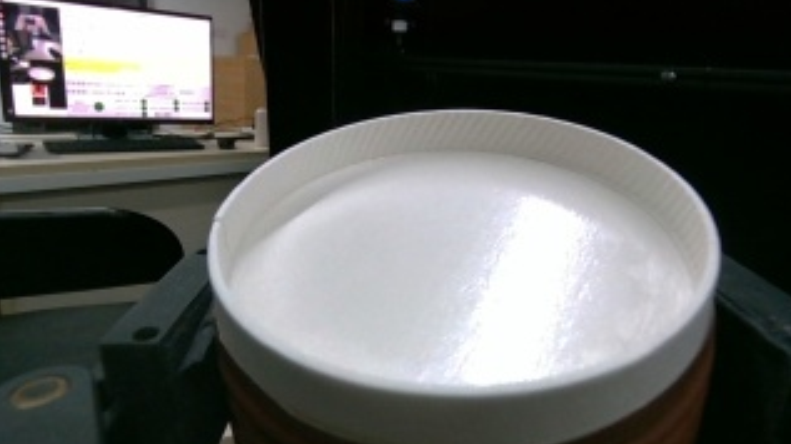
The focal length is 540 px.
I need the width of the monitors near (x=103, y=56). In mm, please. approx. 339 millimetres
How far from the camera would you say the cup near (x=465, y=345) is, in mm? approx. 68 millimetres
